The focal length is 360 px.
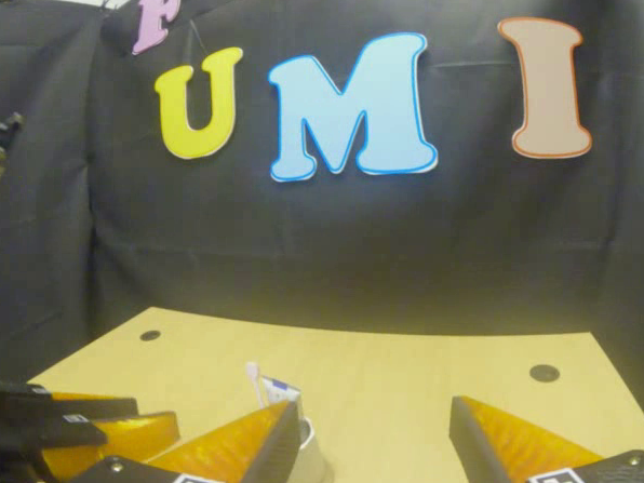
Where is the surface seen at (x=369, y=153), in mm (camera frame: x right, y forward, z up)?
(84, 621, 185)

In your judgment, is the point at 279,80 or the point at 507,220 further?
the point at 279,80

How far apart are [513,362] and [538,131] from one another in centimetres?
47.5

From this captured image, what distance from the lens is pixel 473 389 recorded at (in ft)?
1.527

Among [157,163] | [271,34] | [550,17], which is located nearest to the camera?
[550,17]

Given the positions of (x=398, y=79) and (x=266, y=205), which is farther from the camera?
(x=266, y=205)

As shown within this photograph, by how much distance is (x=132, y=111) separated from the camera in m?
0.895

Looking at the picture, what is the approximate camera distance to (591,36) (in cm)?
39.4

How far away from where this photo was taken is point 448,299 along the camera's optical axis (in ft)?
2.130

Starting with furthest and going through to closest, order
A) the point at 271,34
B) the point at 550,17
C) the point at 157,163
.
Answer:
1. the point at 157,163
2. the point at 271,34
3. the point at 550,17

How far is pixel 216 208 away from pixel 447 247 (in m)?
0.554

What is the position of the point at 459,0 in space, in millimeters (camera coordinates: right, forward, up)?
(242, 484, 549)

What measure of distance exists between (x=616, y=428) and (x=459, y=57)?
0.737 metres

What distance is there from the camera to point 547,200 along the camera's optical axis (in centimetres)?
52.5

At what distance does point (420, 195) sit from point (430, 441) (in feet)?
1.523

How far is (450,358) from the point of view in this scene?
57.3 centimetres

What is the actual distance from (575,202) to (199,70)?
3.135 ft

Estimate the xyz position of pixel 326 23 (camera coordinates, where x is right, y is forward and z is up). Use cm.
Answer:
(-1.2, 61.8, 54.1)

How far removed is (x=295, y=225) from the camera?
0.746 m

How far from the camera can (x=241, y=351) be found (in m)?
0.675

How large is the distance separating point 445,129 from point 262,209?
1.439ft

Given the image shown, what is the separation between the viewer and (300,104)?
677mm
